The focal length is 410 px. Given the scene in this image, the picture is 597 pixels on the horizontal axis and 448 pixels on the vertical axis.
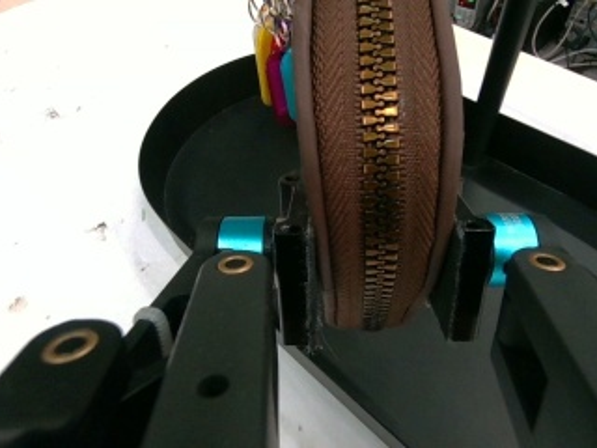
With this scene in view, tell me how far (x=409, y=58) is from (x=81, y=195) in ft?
0.724

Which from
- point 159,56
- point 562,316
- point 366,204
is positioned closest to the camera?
point 562,316

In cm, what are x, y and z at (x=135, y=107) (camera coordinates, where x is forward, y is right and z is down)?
(28.7, -11.0, -8.0)

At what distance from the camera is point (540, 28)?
1.200 meters

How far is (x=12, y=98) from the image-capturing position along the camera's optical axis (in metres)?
0.309

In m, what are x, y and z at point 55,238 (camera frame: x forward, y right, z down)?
(0.225, -0.127, 0.007)

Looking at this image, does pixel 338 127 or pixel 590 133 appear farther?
pixel 590 133

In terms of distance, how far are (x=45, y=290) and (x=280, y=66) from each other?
158mm

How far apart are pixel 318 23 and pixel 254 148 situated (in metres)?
0.172

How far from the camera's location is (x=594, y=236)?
181 millimetres

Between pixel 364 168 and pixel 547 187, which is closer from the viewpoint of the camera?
pixel 364 168

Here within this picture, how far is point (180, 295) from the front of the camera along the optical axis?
77 millimetres

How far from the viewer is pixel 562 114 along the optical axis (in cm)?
25.5

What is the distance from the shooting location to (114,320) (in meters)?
0.191

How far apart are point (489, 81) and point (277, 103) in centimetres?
11.0

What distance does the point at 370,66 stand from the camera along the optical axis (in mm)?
75

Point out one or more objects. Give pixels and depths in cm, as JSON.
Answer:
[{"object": "brown zipped pouch", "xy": [374, 159], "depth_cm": 7.7}, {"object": "black oval tray", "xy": [221, 131], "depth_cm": 25.8}]

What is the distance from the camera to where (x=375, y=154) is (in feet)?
0.252
